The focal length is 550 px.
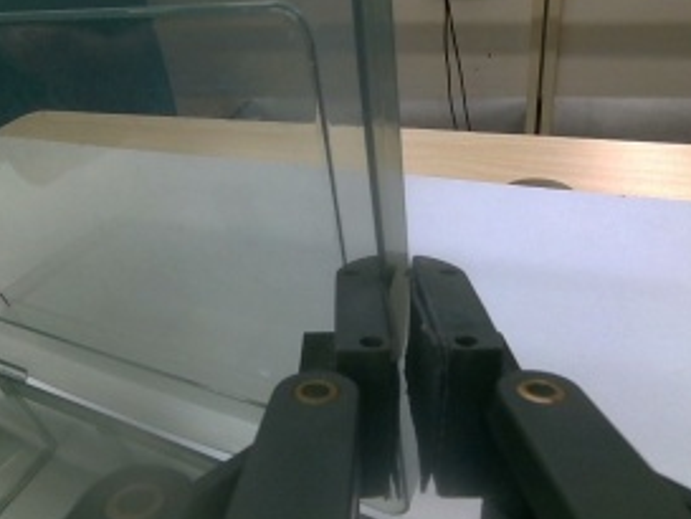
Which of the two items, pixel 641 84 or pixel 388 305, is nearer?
pixel 388 305

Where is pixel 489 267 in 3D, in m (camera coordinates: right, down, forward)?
(0.070, 0.004, 0.265)

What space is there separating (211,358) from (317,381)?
0.115m

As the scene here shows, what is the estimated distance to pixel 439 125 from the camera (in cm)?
151.5

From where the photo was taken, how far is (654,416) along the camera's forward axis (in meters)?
0.191

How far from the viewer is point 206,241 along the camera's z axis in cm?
14.0

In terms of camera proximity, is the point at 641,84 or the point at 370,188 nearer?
the point at 370,188

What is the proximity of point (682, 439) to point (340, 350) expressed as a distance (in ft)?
0.538

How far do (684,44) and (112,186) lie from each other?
1445 mm

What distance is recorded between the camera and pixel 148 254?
16.2 centimetres

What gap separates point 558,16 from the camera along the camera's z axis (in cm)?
127.5

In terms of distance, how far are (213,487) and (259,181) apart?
0.065m

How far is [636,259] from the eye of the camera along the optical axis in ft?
0.836

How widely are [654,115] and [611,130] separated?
0.330 ft

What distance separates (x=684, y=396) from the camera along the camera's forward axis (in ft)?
0.640

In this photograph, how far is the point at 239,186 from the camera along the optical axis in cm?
11.4

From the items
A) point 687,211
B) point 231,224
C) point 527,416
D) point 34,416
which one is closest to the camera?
point 527,416

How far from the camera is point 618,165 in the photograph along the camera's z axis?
0.358 m

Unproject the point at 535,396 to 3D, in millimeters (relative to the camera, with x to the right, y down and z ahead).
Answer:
(23, 17, 67)

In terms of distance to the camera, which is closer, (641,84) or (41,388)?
(41,388)

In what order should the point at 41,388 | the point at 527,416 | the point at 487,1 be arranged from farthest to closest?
the point at 487,1 > the point at 41,388 > the point at 527,416

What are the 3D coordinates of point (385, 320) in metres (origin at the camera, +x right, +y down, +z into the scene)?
(0.006, 0.009, 0.083)

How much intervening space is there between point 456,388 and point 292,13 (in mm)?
59
